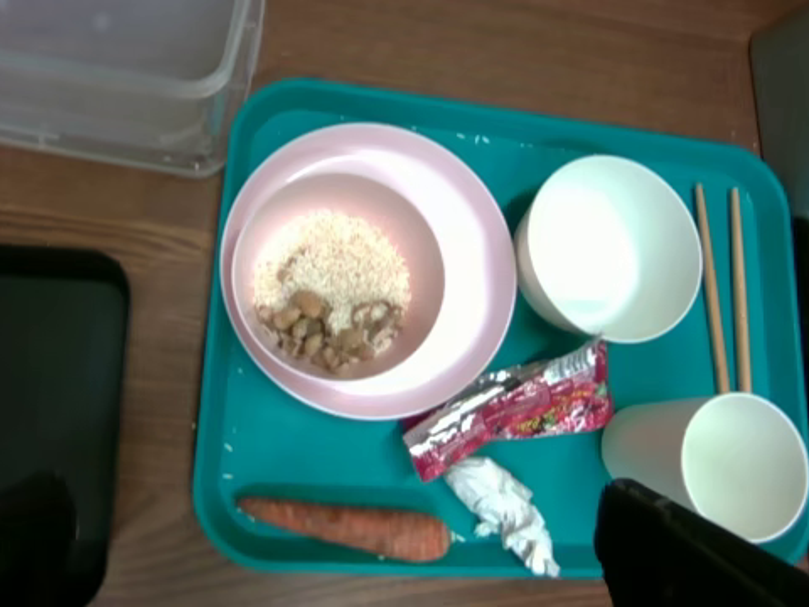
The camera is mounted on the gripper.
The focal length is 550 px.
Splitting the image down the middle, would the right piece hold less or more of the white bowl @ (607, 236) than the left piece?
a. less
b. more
b

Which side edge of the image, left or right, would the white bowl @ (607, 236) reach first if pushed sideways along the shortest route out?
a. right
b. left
a

